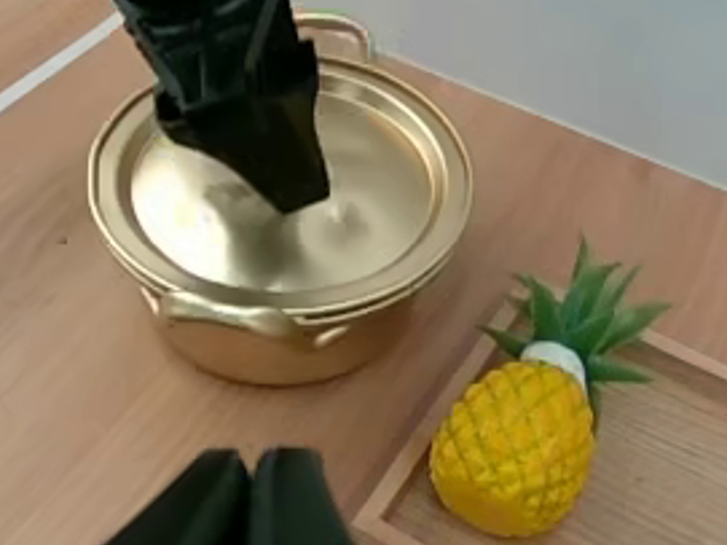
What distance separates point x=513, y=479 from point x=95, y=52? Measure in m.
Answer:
0.401 meters
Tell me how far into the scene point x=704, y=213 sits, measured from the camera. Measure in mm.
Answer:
576 millimeters
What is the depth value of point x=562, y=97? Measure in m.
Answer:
0.611 meters
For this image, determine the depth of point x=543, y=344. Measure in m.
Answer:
0.426 meters
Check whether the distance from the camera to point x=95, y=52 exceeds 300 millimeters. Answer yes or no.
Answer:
Yes
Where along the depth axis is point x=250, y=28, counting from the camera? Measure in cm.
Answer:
34.3 centimeters
